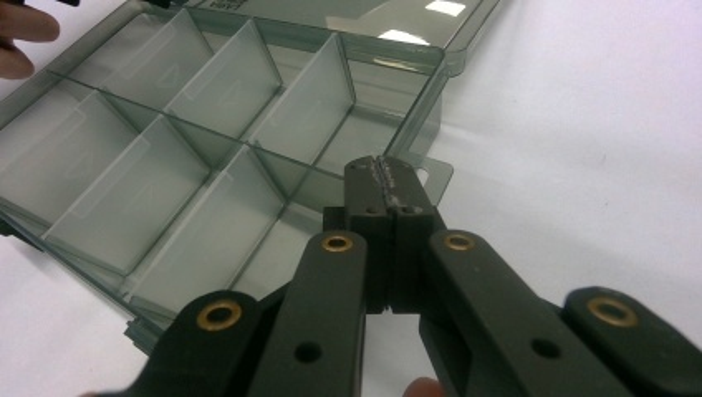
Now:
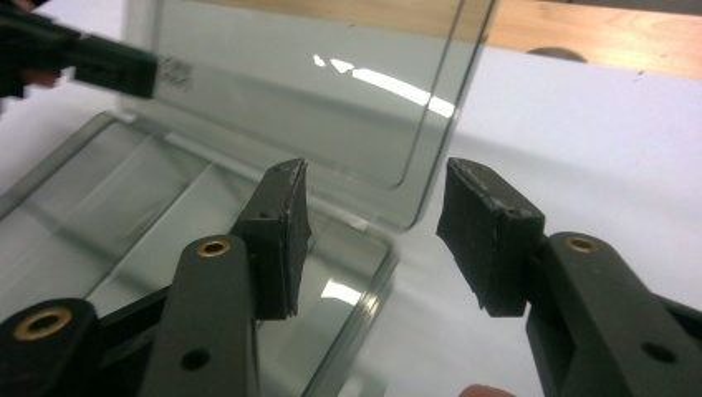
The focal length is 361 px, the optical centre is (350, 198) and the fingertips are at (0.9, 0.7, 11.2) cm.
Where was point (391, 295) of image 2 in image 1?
[439, 135]
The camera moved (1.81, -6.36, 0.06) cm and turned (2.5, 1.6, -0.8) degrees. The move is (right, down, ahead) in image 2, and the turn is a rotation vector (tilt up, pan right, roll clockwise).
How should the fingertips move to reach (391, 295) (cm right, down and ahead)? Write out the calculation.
In image 1: (439, 135)
Lens distortion: small
Without the rotation = (439, 135) rotated by (-2.5, -1.6, 0.8) degrees = (429, 153)
Parallax in y = 153 - 295 = -142 px
Pixels from centre = 153 - 198 = -45 px
Depth = (focal length * move down - pixels from centre * move ahead) / parallax = (361 * (-6.36) - (-45) * 0.06) / (-142) = (-2295.96 - (-2.7)) / (-142) = -2293.26 / (-142) = 16.1 cm
Right of the camera = (x - centre x) * depth / focal length = (391 - 350) * 16.1 / 361 = 1.8 cm
Down from the camera = (y - centre y) * depth / focal length = (295 - 198) * 16.1 / 361 = 4.3 cm
From the fingertips = (right, down, depth) - fingertips = (1.8, 4.3, 16.1) - (0.9, 0.7, 11.2) = (0.9, 3.6, 4.9) cm
Between the fingers? no
